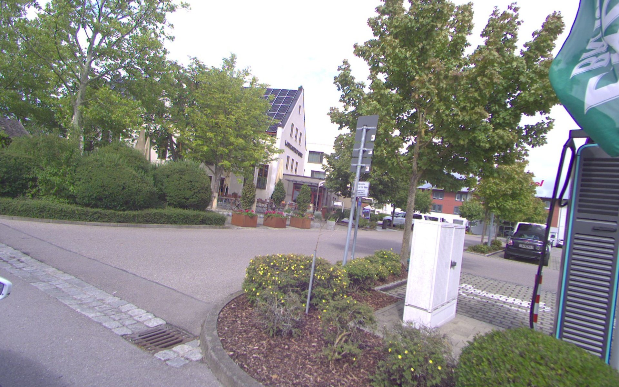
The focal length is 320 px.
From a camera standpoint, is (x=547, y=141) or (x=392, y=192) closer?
(x=547, y=141)

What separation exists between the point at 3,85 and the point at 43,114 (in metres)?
6.82

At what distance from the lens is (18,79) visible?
2285cm

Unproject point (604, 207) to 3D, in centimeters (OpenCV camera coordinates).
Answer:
(284, 5, 309)

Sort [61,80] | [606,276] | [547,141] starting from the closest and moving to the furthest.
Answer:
[606,276]
[547,141]
[61,80]

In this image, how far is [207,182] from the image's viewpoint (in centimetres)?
1212

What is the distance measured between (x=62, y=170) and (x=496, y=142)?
36.2ft

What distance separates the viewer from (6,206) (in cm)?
808

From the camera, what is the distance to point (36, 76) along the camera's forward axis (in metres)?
23.5

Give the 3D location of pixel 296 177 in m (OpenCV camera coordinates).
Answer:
(-1.51, -2.60, 34.41)

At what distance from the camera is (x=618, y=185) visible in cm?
304

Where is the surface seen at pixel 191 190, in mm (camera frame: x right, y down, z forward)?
(-4364, -408, 11624)

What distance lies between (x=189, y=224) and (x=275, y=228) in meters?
4.68

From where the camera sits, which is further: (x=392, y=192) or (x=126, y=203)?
(x=392, y=192)

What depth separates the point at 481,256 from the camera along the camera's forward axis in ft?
46.3

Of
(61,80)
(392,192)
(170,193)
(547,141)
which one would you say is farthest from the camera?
(392,192)

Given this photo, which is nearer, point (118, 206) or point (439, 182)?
point (439, 182)

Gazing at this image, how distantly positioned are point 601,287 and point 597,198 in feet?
2.73

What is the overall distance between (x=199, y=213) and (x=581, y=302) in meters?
10.7

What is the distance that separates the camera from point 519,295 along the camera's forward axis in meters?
7.08

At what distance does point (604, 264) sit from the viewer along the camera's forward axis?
121 inches

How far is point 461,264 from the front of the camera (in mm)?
4490

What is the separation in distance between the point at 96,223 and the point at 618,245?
35.5 ft
